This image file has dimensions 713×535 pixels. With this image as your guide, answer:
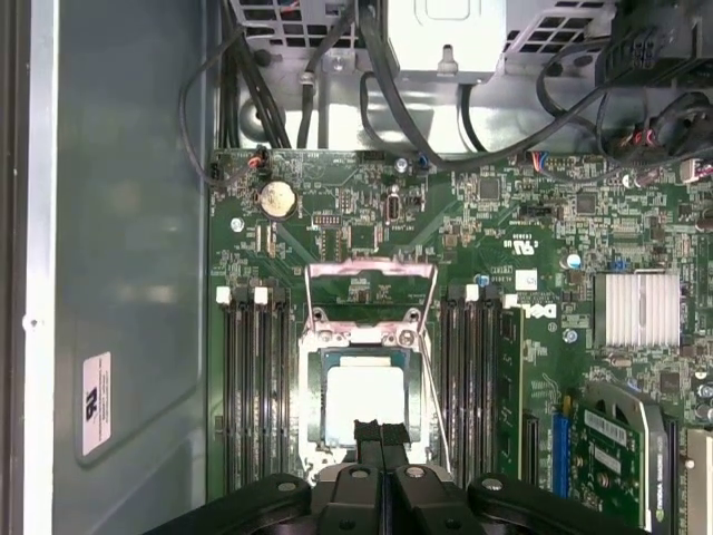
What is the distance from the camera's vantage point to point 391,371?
0.25 m

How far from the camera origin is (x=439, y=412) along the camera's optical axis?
10.06 inches

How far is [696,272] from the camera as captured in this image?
0.860 feet

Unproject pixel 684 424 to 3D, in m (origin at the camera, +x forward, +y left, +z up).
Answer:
(0.263, -0.198, -0.091)

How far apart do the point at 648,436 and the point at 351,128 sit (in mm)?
222

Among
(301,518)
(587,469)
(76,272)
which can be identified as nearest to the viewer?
(301,518)

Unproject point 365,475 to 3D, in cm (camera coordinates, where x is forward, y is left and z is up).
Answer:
(11.5, -0.3, -5.3)

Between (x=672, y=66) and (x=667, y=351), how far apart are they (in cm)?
16.1

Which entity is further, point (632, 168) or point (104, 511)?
point (632, 168)

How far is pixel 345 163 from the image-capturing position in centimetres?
25.8

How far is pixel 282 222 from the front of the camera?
0.842ft

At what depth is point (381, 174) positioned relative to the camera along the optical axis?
25.8 centimetres

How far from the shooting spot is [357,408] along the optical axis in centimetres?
24.9

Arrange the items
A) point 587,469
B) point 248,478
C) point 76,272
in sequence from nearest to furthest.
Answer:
point 76,272 < point 587,469 < point 248,478

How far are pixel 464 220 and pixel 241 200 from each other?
131 mm

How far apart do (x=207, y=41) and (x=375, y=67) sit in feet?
0.40

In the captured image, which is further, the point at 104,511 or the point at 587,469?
the point at 587,469

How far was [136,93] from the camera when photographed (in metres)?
0.17

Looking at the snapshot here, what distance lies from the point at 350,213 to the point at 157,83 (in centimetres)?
11.7

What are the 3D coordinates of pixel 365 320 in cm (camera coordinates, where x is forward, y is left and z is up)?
(25.7, -0.6, -2.8)

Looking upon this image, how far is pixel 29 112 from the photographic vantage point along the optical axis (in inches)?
4.26

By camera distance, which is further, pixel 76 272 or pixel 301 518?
pixel 76 272

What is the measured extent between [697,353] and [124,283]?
0.31 m
